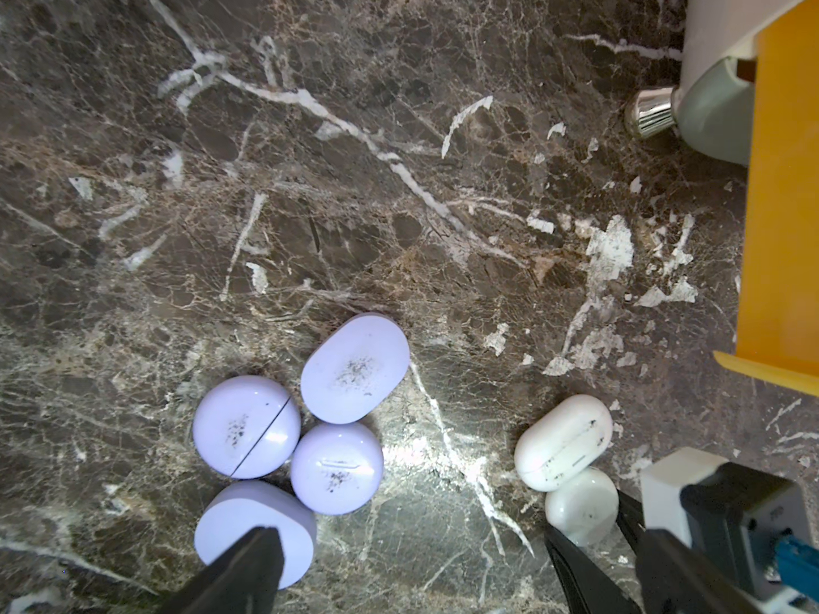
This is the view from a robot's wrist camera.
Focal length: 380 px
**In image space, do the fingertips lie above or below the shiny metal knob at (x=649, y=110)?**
Below.

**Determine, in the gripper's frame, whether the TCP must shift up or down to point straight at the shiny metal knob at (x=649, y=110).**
Up.

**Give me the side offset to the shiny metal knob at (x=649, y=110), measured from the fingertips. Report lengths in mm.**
Right 107 mm.

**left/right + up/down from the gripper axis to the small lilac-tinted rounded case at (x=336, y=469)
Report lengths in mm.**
Left 64 mm, down 62 mm.

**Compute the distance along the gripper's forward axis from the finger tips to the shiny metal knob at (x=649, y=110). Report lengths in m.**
0.179 m.

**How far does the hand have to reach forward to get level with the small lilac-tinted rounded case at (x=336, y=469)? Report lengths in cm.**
8.6 cm.

